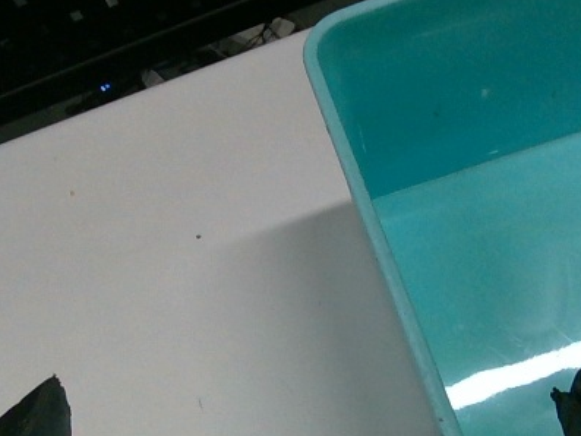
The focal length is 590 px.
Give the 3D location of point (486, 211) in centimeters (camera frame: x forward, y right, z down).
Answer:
(24.4, 7.9, -0.2)

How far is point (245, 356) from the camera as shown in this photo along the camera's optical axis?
0.236m

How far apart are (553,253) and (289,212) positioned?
0.354ft

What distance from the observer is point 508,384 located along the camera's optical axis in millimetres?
214

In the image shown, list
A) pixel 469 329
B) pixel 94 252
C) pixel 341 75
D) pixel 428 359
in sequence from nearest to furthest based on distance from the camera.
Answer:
pixel 428 359, pixel 341 75, pixel 469 329, pixel 94 252

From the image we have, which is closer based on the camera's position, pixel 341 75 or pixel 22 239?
pixel 341 75

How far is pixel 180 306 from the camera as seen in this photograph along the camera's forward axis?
9.82 inches

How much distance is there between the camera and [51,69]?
1.996 feet

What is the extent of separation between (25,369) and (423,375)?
0.618ft

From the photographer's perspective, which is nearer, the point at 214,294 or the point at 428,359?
the point at 428,359

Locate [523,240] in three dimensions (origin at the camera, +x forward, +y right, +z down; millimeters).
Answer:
(238, 92, 9)

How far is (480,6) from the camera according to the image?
0.171 m

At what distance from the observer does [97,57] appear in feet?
2.015

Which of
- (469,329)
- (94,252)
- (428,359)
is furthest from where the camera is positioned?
(94,252)

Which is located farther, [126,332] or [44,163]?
[44,163]

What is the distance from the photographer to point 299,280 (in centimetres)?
24.7

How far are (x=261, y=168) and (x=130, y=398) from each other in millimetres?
116

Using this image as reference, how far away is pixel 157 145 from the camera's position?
29.0cm

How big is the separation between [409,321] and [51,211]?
206 millimetres

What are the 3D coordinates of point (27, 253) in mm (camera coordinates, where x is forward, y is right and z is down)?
(272, -123, 17)

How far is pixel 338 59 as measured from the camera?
169mm

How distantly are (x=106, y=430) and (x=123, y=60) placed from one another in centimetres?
47.5

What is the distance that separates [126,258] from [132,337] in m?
0.037
